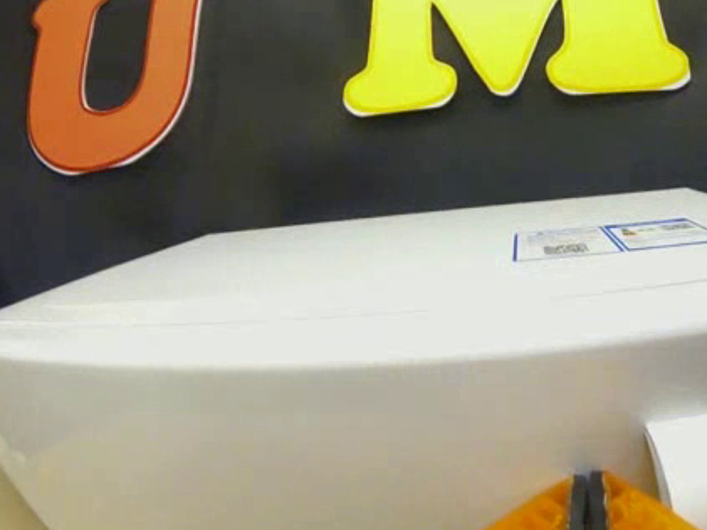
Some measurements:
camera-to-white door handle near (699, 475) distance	9.9 cm.
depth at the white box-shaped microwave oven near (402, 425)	13.5 cm.
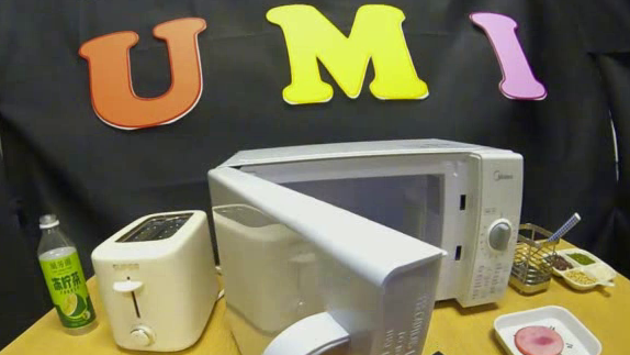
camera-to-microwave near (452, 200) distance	43.3 cm.
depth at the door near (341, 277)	12.7 cm.
